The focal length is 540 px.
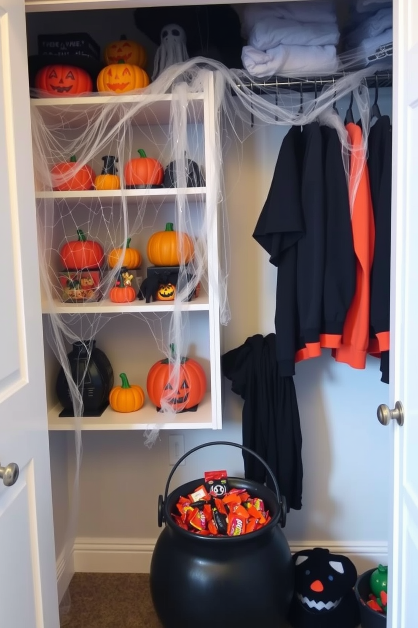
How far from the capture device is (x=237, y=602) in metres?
1.54

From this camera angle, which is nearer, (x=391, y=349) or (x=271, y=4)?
(x=391, y=349)

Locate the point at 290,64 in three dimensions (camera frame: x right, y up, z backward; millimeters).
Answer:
(251, 769, -1660)

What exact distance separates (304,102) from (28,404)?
134cm

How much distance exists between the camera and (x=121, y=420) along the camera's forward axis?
72.1 inches

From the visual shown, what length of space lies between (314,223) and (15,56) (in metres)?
0.93

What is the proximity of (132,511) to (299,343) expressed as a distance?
1.03 meters

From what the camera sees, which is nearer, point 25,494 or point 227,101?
point 25,494

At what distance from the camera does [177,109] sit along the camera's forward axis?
1604 millimetres

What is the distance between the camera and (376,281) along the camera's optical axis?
1.66 m

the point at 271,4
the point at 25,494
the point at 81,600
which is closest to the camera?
the point at 25,494

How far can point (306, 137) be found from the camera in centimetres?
172

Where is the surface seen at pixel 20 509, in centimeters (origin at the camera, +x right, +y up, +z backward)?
(-43, -44, -121)

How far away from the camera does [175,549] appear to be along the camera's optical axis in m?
1.64

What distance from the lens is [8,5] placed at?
1.19m

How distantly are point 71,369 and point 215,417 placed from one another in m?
0.55

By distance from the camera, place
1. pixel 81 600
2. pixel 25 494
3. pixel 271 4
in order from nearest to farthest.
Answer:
pixel 25 494 → pixel 271 4 → pixel 81 600

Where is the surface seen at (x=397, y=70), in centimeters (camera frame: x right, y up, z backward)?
(44, 56, -125)

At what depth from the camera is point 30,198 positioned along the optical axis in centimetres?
132

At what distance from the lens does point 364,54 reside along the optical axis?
65.2 inches

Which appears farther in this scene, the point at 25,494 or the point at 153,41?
the point at 153,41

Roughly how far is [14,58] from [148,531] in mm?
1786

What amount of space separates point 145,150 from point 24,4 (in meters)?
0.69
